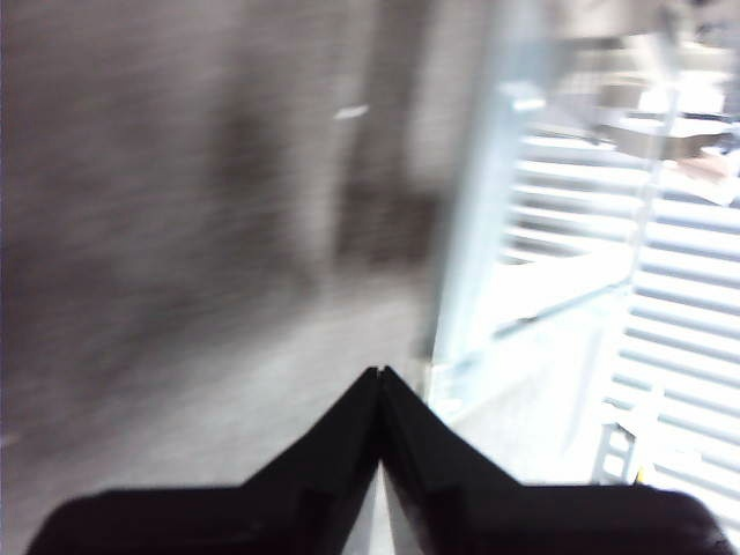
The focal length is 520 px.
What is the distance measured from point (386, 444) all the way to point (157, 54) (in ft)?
0.279

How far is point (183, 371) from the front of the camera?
0.117 metres

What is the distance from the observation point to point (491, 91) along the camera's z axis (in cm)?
20.8

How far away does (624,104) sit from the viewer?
1.154ft

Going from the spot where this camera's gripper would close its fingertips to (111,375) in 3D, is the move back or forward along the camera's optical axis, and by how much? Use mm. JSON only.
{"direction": "back", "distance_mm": 21}

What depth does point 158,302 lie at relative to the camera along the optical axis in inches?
4.22

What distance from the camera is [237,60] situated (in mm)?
108

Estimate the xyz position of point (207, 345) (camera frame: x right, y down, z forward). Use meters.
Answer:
(-0.039, 0.015, 0.121)

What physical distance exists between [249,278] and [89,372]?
0.130ft

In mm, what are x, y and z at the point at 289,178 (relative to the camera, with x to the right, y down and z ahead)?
(-22, -24, 128)

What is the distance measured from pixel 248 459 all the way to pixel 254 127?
3.41 inches

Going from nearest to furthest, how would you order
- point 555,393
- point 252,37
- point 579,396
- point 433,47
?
point 252,37
point 433,47
point 555,393
point 579,396

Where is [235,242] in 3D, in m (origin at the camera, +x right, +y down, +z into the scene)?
(-0.033, -0.008, 0.120)

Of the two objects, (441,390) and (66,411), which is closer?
(66,411)

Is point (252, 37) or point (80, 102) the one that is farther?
point (252, 37)

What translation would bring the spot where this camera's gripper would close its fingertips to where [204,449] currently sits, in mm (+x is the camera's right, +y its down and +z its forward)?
(-43, 12, 4)

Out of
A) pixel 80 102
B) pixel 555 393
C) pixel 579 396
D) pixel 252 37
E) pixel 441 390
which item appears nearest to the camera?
pixel 80 102

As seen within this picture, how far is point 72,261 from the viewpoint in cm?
9.1

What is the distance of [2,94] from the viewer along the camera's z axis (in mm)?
76

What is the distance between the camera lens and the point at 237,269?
0.122m

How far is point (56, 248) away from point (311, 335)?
0.076 metres

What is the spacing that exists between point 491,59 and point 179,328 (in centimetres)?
15.5

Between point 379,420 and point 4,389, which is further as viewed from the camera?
point 379,420

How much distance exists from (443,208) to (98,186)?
0.432 ft

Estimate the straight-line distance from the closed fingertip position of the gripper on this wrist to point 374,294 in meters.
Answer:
0.056

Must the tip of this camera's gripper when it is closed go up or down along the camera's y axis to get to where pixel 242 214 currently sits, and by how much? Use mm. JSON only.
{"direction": "up", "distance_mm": 44}

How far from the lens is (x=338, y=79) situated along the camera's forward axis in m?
0.134
